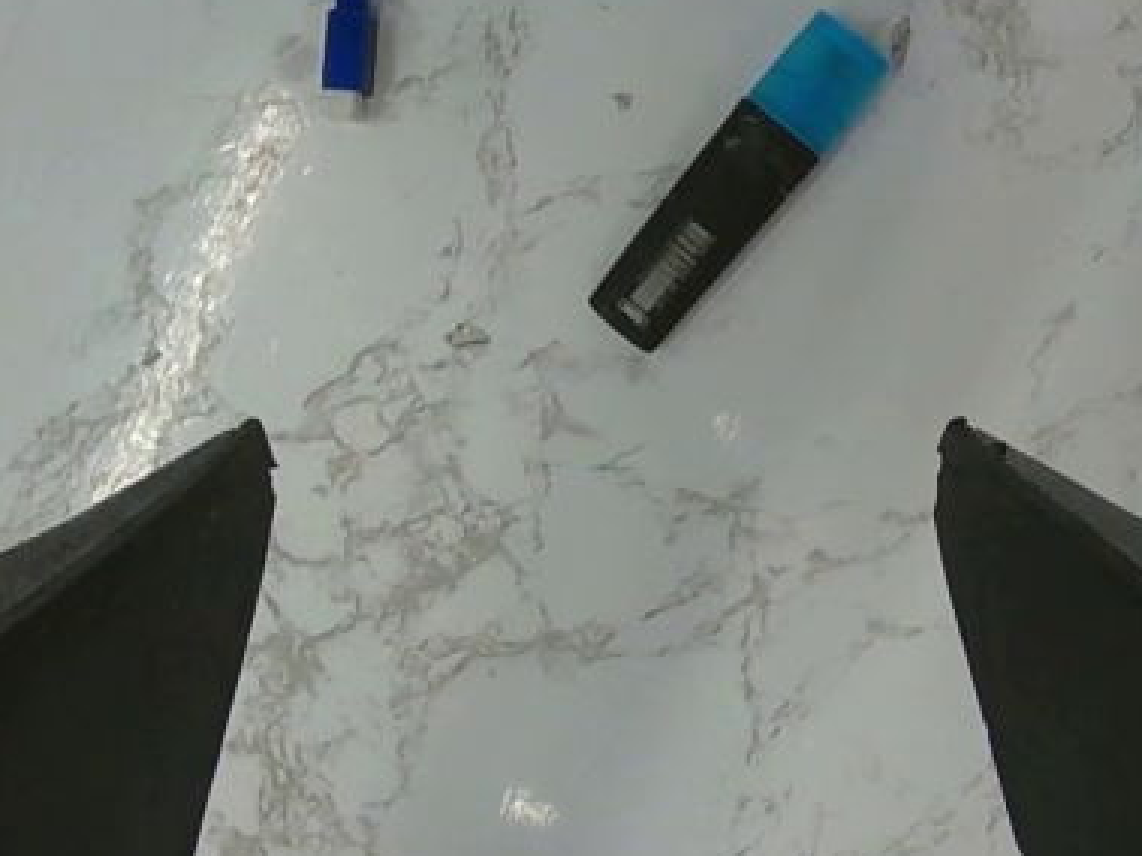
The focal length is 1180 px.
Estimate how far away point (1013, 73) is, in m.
0.335
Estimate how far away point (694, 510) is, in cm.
34.7
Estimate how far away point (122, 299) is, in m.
0.351
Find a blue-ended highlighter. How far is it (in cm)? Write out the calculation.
Position in the image: (833, 70)
Endpoints: (616, 326), (862, 36)
Apparent span = √((862 - 616)² + (326 - 36)²) = 380 px
Physical span ≈ 10.5 cm
Depth = focal length · physical span / apparent span = 1180 · 10.5 / 380 = 32.6 cm
